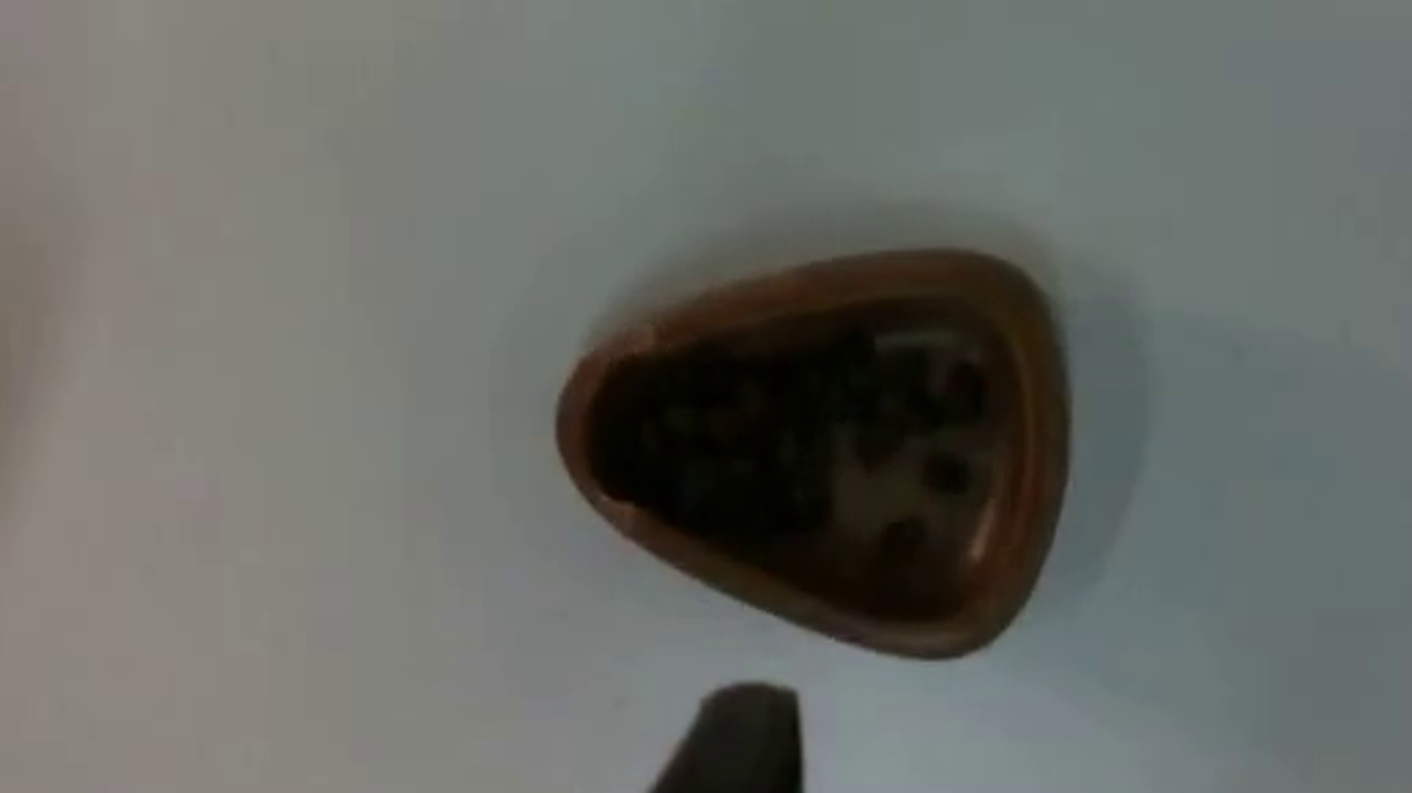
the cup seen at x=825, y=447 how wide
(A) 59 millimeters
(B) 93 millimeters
B

